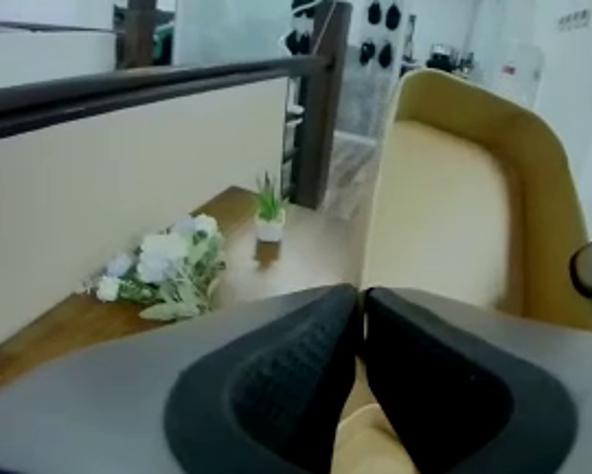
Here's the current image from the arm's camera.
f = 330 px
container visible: yes
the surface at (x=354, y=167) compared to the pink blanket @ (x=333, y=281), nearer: not in view
